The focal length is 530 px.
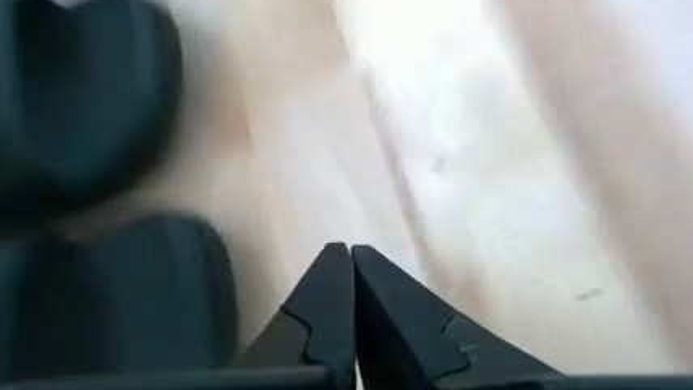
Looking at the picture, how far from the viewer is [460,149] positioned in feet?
0.454

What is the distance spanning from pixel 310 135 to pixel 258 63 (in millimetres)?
34

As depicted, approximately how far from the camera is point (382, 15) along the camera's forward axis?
6.09 inches

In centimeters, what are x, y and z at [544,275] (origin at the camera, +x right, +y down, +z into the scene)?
(4.5, 1.8, 12.4)

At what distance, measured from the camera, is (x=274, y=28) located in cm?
17.0

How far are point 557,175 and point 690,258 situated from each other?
0.030 m

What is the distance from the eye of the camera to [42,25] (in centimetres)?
17.4

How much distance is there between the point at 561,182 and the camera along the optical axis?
0.415ft

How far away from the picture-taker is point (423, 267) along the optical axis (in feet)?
0.444

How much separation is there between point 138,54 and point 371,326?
124 millimetres

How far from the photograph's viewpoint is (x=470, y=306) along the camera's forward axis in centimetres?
12.9

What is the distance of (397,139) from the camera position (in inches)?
5.77

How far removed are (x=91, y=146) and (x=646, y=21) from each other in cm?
15.9

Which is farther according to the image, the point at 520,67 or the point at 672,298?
the point at 520,67

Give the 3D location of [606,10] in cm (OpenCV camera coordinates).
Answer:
(6.2, -4.4, 12.9)

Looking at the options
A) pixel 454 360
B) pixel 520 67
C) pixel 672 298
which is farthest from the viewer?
pixel 520 67

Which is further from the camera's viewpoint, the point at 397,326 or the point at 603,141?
the point at 603,141

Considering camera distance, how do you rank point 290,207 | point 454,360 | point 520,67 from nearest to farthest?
1. point 454,360
2. point 520,67
3. point 290,207

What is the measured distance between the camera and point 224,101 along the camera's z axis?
0.570 ft

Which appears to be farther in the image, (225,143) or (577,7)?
(225,143)

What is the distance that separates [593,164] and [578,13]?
3.8 centimetres

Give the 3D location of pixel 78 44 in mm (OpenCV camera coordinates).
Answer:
(-94, -52, 173)

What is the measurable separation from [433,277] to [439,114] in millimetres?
43
